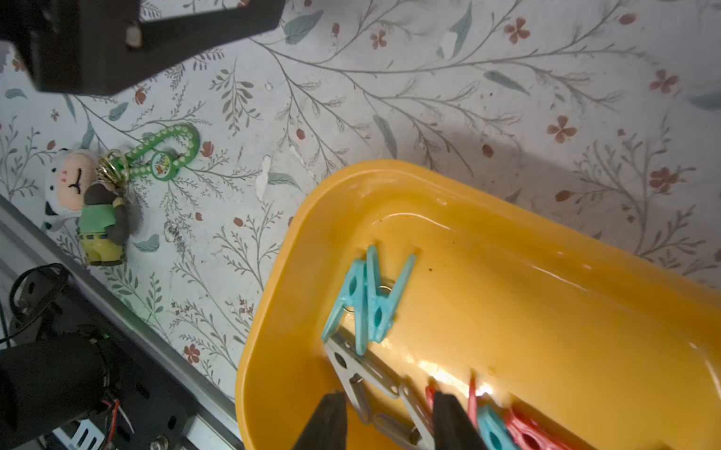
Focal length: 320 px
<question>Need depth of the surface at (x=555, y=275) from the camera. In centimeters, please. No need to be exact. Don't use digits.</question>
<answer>seventeen centimetres</answer>
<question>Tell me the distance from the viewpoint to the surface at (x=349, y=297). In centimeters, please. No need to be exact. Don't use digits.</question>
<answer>twenty centimetres</answer>
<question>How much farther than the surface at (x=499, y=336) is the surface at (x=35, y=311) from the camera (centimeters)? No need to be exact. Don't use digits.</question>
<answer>nine centimetres</answer>
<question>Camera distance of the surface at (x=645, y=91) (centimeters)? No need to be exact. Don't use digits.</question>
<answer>sixteen centimetres</answer>
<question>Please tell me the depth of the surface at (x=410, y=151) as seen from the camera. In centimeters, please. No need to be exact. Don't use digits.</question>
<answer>twenty-one centimetres</answer>
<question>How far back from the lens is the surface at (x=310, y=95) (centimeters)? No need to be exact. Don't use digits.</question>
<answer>twenty-three centimetres</answer>
